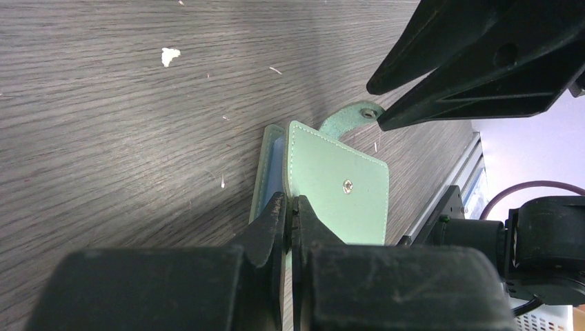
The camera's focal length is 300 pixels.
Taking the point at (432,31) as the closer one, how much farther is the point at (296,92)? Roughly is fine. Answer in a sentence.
From the camera, the point at (296,92) is more distant than the point at (432,31) by 47 mm.
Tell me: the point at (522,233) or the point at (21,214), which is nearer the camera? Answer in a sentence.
In the depth comparison of the point at (522,233) and the point at (21,214), the closer one is the point at (21,214).
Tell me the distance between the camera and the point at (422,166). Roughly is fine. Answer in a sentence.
The distance from the camera to the point at (422,166) is 337 mm.
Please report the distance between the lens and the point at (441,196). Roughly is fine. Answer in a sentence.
The camera is separated from the point at (441,196) by 378 mm.
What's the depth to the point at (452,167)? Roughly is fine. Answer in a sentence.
The point at (452,167) sits 419 mm from the camera.
